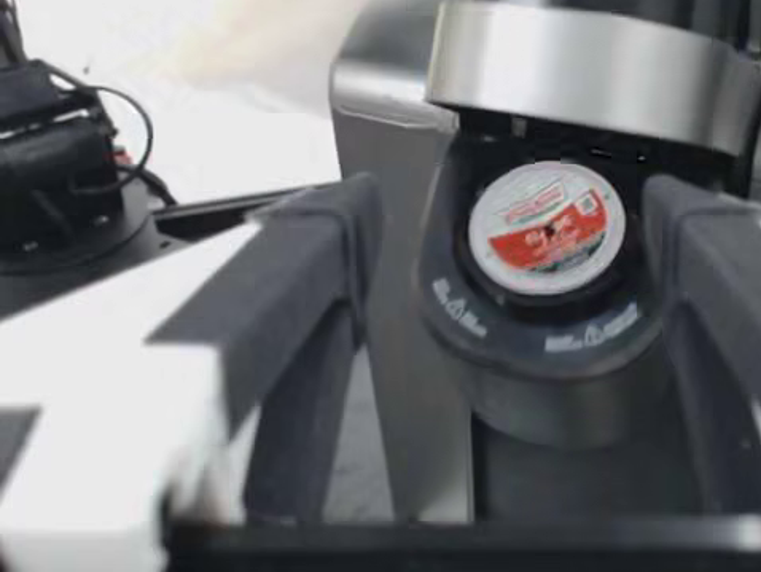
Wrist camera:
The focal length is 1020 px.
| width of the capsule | 4.7 centimeters |
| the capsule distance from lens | 30.4 centimeters |
